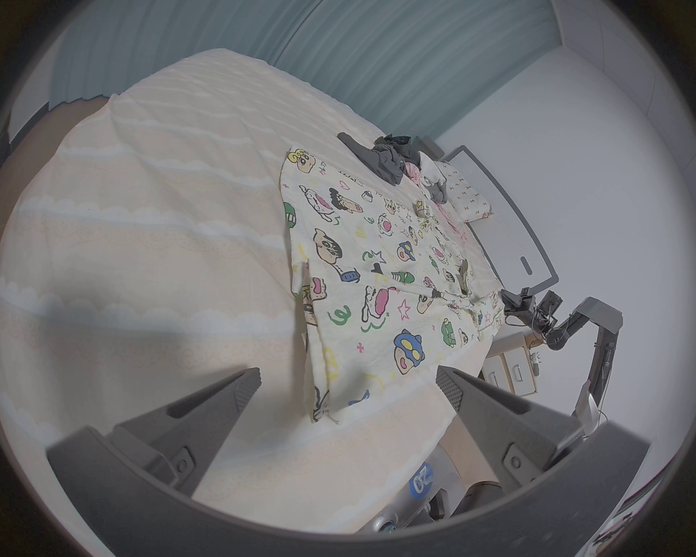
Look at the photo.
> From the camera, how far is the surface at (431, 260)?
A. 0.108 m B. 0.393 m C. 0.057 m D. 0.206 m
B
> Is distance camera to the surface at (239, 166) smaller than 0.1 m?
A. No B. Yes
A
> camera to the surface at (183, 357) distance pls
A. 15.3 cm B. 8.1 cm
B
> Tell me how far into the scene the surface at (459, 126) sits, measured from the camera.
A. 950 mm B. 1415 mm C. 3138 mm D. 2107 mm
B
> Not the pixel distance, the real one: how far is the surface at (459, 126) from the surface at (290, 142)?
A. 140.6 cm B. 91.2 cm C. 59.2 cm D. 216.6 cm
D
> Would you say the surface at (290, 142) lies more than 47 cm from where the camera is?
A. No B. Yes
A
